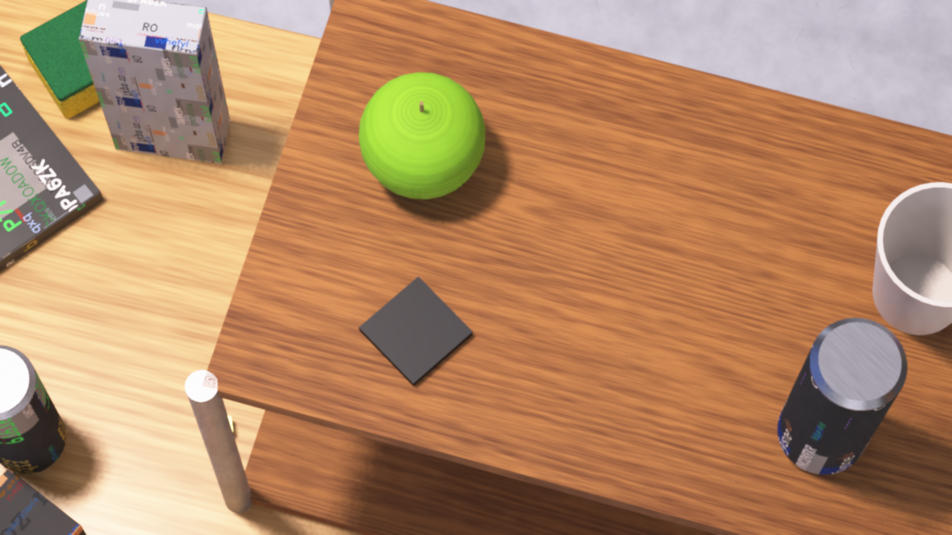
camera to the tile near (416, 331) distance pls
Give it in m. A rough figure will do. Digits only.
1.3
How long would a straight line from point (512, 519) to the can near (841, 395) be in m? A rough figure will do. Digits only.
0.4
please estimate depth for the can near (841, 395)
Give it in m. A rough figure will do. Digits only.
1.2
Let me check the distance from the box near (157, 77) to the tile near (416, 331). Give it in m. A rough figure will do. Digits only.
0.3
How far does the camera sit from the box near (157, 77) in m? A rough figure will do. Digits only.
1.5
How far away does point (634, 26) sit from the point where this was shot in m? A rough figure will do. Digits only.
2.5
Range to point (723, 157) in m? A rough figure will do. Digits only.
1.4
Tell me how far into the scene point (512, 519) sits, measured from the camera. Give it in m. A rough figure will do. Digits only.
1.6
